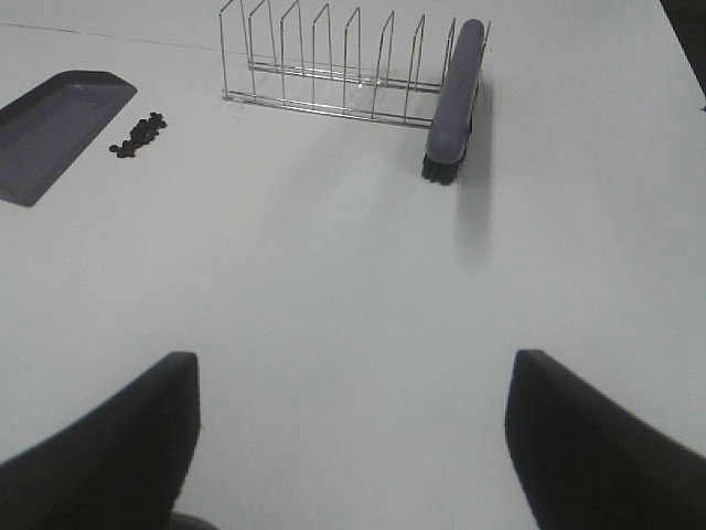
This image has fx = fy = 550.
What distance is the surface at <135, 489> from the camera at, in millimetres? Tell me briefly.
The camera is 88 millimetres from the surface at <135, 489>.

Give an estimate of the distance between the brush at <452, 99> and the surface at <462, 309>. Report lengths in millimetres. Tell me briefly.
Around 197 millimetres, point to point.

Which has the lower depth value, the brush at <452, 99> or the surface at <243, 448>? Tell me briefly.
The surface at <243, 448> is closest.

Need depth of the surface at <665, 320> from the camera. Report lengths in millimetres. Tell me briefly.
It's about 444 millimetres away.

